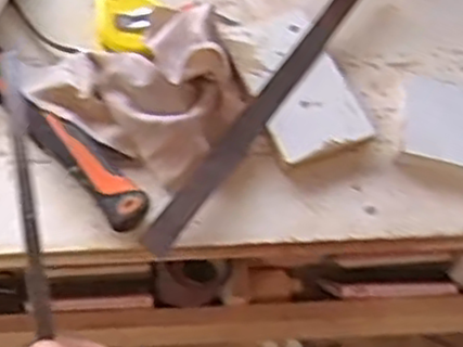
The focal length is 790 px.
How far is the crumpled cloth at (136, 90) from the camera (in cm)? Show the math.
Edge pixels: (25, 93), (219, 18)
Real size ≈ 17.0 cm
Size in pixels = sqrt((219 - 25)^2 + (93 - 18)^2) = 208 px
Depth = focal length * real size / size in pixels = 790 * 17.0 / 208 = 64.6 cm
